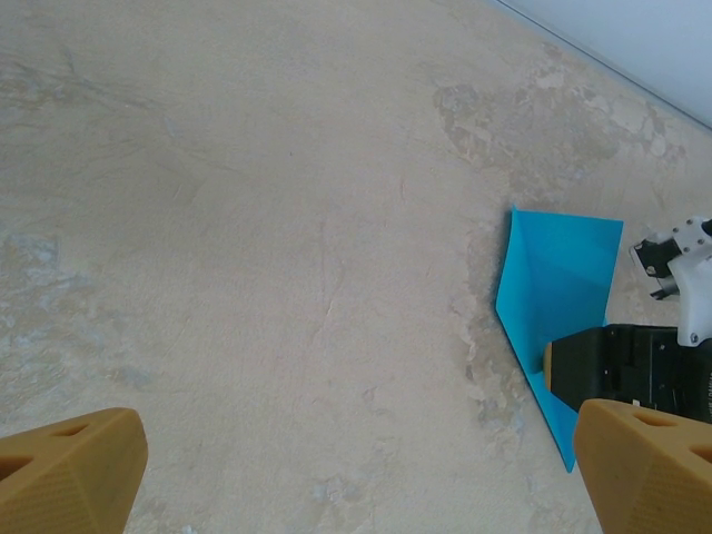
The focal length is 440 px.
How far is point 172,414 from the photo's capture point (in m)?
0.22

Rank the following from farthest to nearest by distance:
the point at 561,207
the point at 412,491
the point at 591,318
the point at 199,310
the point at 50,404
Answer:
the point at 561,207 > the point at 591,318 > the point at 412,491 > the point at 199,310 > the point at 50,404

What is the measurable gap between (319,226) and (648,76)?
578mm

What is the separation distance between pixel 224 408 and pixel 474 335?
0.18 meters

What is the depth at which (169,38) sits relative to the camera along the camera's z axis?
27.9cm

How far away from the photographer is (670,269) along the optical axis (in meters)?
0.27

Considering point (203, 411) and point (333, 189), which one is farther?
point (333, 189)

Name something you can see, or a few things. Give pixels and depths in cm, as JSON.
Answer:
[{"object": "plane", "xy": [556, 289], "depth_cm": 36.7}]

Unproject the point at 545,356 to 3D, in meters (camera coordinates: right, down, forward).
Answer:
(0.144, 0.069, 0.320)

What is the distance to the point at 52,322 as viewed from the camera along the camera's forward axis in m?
0.21

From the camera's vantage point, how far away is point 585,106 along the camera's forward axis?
1.539 feet

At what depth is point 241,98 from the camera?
0.952ft

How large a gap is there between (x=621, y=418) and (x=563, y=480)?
0.30 metres

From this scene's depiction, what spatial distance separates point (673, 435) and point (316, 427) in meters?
0.21

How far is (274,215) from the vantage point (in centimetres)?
27.8

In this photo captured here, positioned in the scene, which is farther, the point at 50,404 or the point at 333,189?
the point at 333,189

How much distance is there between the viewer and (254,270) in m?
0.26

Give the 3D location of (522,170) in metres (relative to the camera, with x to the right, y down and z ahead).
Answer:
(0.156, -0.085, 0.395)
